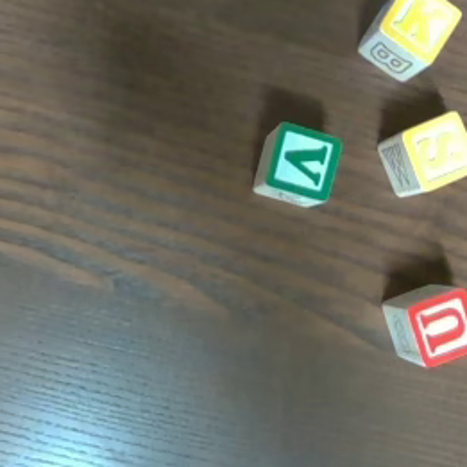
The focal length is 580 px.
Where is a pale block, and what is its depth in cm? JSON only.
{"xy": [299, 161], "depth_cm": 26.3}
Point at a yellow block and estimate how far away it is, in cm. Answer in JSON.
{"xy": [423, 18], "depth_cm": 26.6}
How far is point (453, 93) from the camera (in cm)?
30.0
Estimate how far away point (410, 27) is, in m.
0.27
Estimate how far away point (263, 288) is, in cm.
29.3
